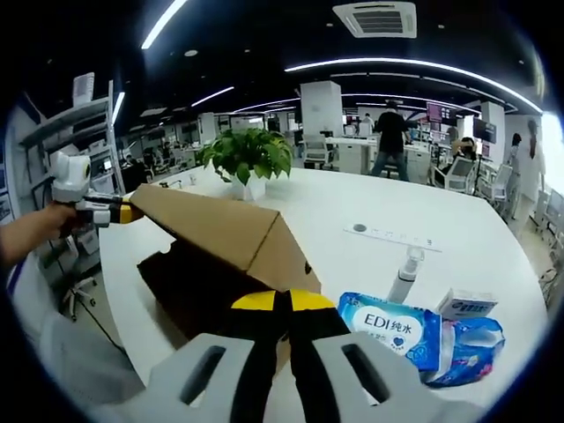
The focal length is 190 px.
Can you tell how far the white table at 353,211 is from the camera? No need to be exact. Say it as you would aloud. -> Two feet
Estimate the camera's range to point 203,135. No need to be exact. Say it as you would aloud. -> Nineteen feet
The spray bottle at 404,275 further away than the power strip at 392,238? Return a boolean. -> False
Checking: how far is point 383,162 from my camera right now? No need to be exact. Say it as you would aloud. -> Eight feet
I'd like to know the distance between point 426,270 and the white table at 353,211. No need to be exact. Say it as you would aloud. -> One foot
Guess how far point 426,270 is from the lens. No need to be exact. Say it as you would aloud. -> One foot
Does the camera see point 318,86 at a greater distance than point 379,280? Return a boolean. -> True
